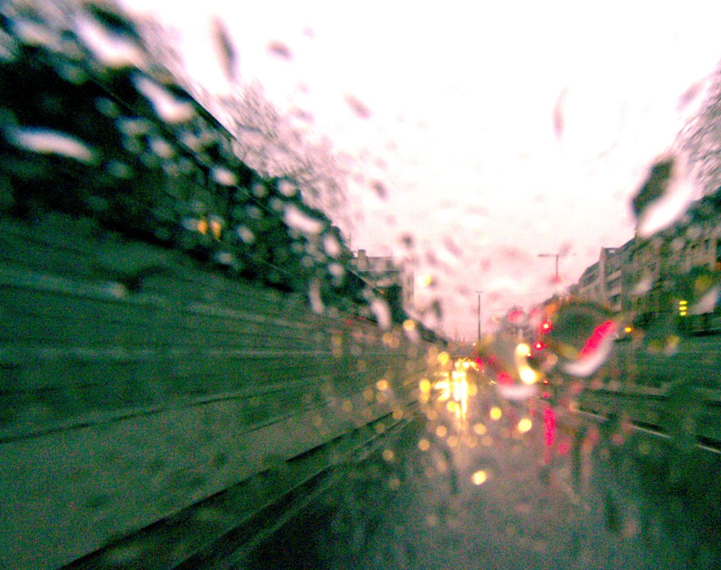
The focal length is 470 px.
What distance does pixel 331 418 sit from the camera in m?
10.1

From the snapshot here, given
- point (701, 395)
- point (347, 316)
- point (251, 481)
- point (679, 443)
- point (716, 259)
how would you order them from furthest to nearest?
point (716, 259), point (701, 395), point (347, 316), point (679, 443), point (251, 481)

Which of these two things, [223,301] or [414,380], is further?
[414,380]

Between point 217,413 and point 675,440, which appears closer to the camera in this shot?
point 217,413

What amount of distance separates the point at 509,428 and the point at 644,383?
85.9 feet

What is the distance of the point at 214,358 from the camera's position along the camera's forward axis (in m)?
5.93

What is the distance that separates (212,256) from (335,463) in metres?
4.30

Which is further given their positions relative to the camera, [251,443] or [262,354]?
[262,354]

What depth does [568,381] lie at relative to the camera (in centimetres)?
5912

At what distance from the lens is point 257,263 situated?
309 inches

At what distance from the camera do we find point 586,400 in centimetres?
2090

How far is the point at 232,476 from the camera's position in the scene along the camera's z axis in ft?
19.7

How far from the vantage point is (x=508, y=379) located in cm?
5541

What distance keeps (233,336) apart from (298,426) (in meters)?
2.47

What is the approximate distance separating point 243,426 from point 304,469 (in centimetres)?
218

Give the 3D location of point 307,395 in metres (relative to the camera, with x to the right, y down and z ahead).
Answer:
(-0.97, 2.05, 8.88)

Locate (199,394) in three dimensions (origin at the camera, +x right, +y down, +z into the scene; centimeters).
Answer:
(-174, 124, 556)

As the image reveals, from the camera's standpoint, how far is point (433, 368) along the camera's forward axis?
39.7 metres

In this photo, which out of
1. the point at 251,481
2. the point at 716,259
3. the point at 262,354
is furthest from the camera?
the point at 716,259

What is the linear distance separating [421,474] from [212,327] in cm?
409

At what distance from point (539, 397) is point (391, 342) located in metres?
13.8

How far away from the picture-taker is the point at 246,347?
670cm

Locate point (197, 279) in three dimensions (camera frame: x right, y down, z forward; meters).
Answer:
(-1.71, -0.01, 5.74)
